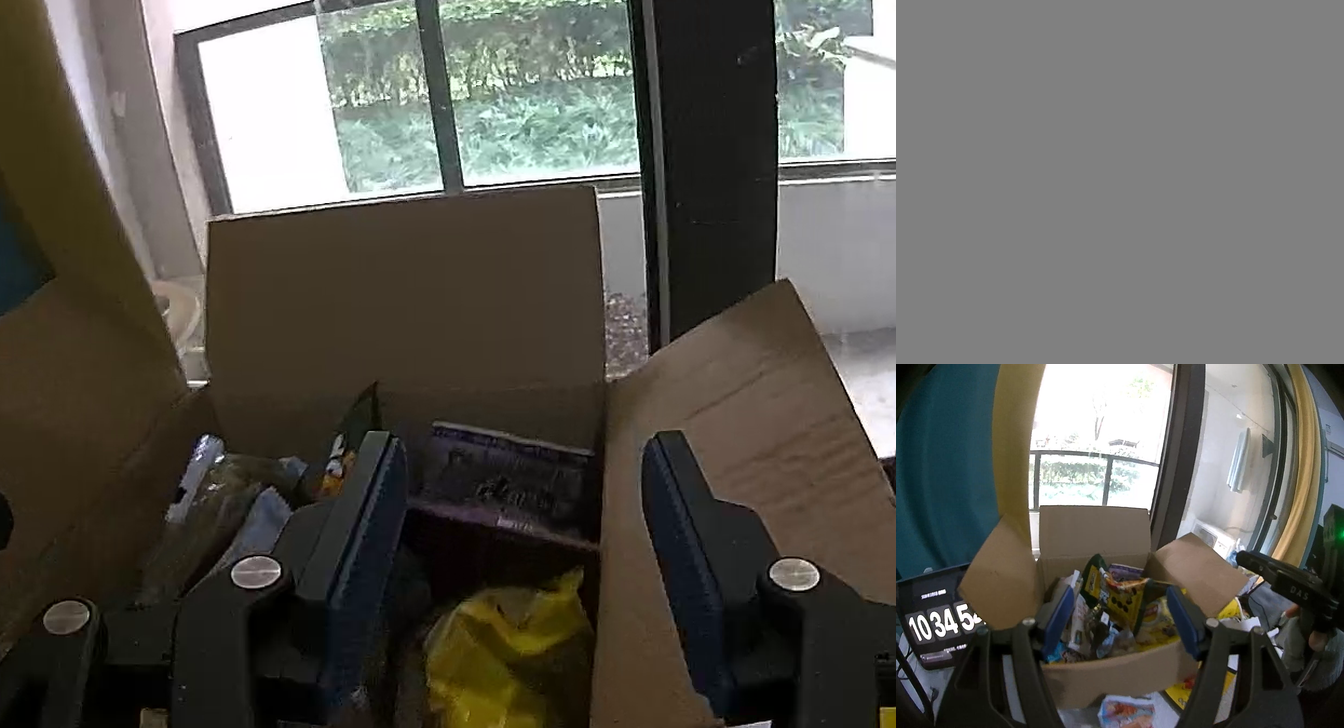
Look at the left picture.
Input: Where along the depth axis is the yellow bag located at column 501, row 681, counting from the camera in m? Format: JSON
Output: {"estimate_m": 0.232}
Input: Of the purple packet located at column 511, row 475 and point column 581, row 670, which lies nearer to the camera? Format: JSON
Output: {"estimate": "point column 581, row 670"}
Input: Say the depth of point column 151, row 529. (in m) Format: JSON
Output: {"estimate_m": 0.369}
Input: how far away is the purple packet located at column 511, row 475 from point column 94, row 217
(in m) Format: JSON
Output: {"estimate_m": 0.292}
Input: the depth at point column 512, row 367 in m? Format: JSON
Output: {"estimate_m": 0.378}
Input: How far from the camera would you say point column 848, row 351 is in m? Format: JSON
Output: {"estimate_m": 1.733}
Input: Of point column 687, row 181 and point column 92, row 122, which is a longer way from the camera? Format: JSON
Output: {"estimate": "point column 92, row 122"}
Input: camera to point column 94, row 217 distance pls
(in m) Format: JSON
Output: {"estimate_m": 0.350}
